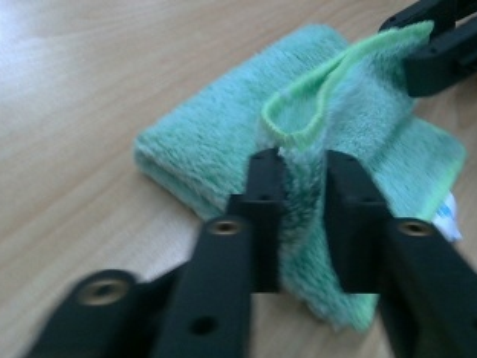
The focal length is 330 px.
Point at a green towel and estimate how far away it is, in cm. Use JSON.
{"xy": [312, 98], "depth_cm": 13.6}
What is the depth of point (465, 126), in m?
0.204
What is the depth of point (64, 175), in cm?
14.8
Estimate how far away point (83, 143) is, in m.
0.159
